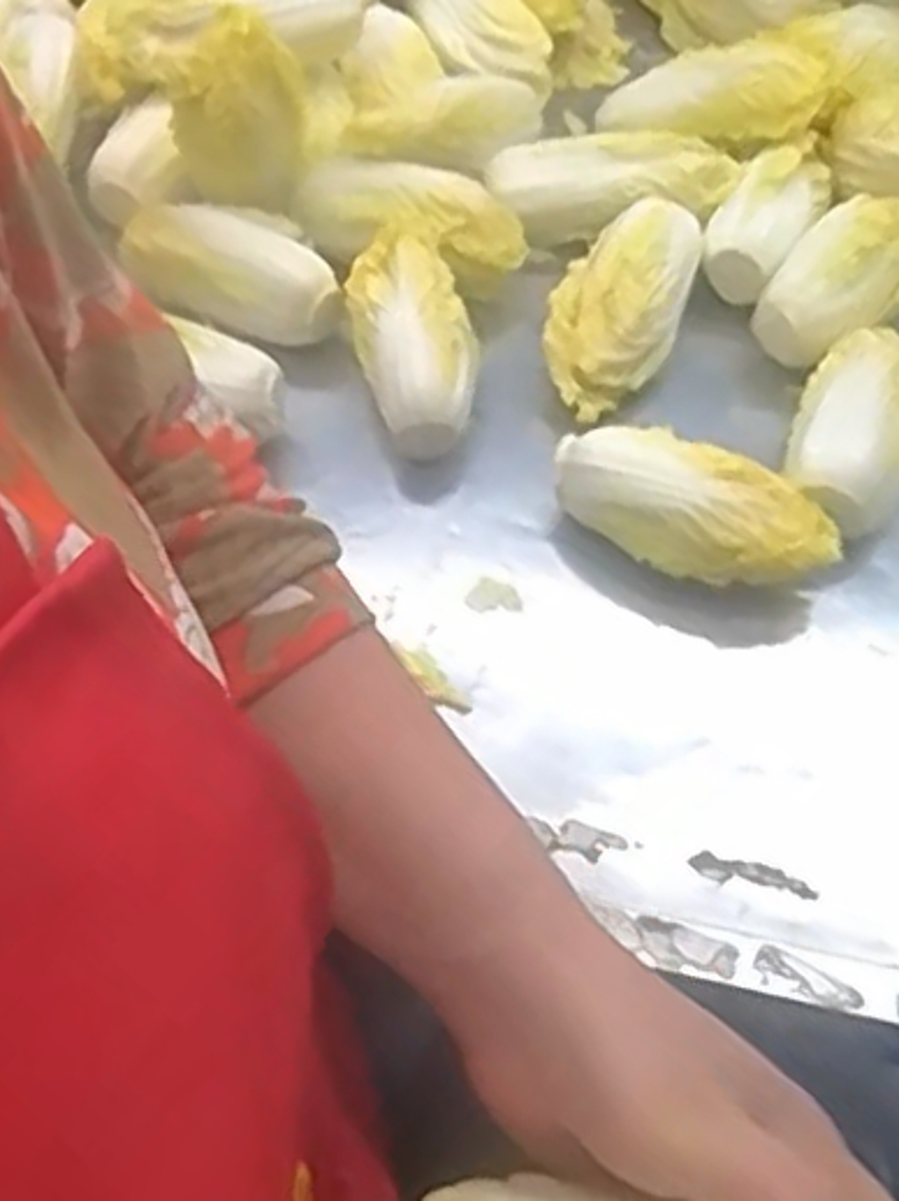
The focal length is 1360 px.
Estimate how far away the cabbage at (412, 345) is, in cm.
61.2
